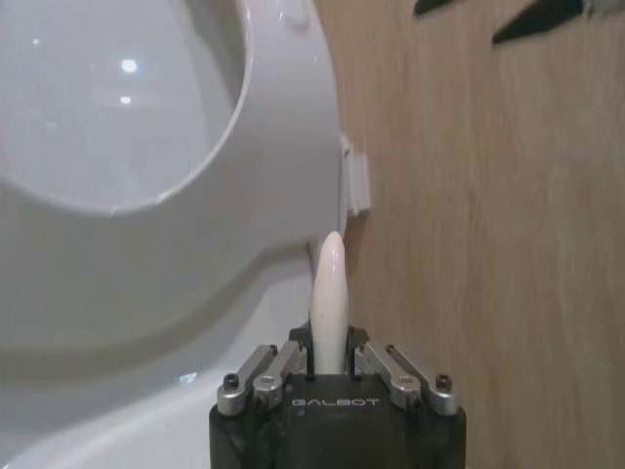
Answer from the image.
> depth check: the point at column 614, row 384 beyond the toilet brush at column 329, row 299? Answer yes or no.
yes
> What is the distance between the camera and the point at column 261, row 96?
24.8 cm
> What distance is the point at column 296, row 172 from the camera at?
26.9 cm
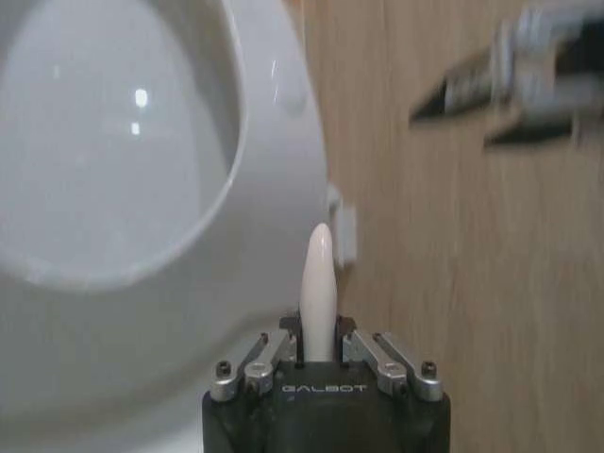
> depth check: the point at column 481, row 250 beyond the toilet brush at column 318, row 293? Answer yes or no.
yes
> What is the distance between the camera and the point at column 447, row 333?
49.9 cm
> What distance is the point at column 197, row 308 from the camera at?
22.5 cm
